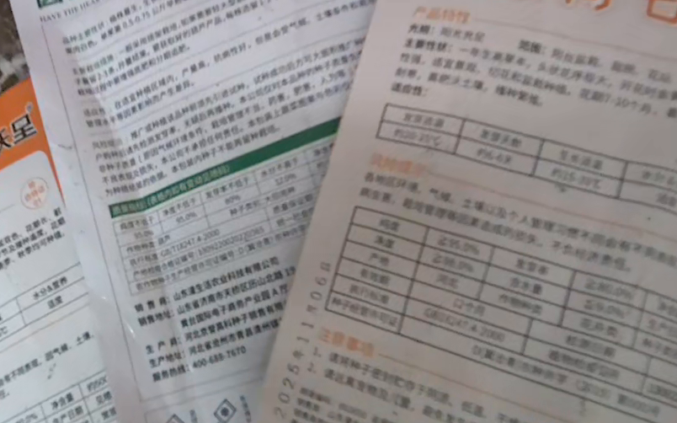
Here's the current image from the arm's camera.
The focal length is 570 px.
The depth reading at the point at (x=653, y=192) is 15.7 cm.
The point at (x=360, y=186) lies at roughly 15.4 cm from the camera.
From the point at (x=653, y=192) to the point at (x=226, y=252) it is 10.0 cm.
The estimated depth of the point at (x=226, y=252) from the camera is 15.6 cm.
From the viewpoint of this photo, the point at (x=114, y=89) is 16.4 cm away.
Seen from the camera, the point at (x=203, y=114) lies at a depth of 16.2 cm.
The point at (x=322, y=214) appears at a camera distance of 15.3 cm.
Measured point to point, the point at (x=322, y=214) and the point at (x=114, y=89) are 7.3 cm apart.
